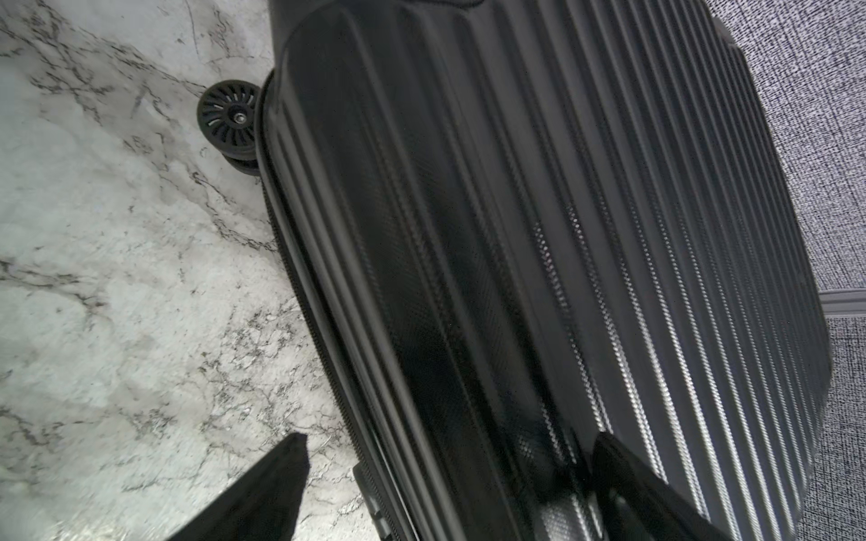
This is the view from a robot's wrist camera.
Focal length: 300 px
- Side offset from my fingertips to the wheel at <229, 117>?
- left: 14.0 centimeters
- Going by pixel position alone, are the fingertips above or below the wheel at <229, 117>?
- below
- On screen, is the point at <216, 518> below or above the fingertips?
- below
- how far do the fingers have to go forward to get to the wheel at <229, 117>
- 16.0 centimeters
